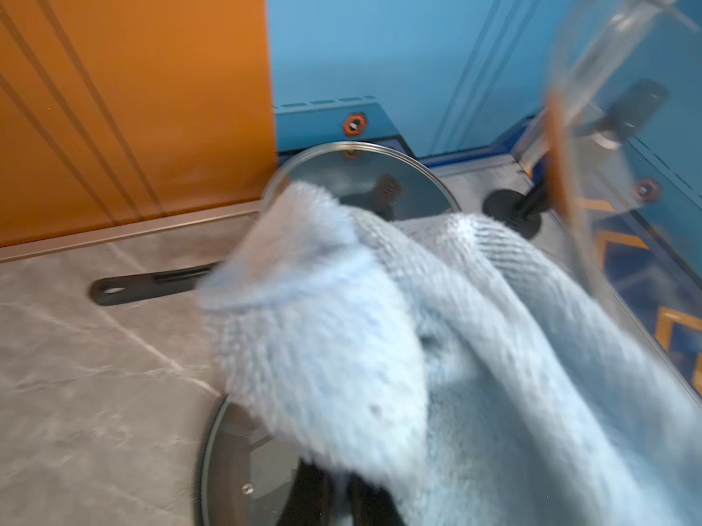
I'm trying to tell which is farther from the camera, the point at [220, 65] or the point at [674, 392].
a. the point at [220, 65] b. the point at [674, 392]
a
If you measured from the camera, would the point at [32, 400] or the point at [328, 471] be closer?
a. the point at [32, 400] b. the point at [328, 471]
b
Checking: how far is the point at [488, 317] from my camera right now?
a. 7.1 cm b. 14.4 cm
a
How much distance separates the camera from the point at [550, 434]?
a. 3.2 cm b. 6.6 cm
b
